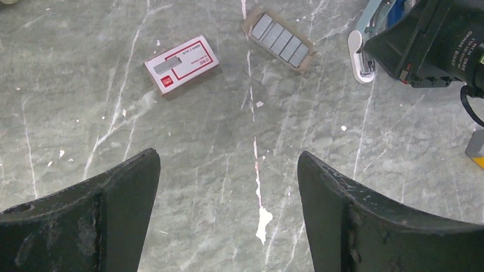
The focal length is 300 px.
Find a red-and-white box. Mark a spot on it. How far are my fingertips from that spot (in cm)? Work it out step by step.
Where the fingertips would meet: at (227, 155), depth: about 14.9 cm
Red-and-white box: at (182, 64), depth: about 31.0 cm
Ahead = object depth - fingertip depth = 31.0 - 14.9 = 16.1 cm
Right of the fingertips: about -5.3 cm
Down from the fingertips: about -7.5 cm
Straight-line distance = sqrt(ahead^2 + right^2 + down^2) = sqrt(16.1^2 + (-5.3)^2 + (-7.5)^2) = 18.5 cm
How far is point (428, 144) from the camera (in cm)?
40.6
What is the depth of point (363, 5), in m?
0.409
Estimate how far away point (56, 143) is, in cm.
28.0
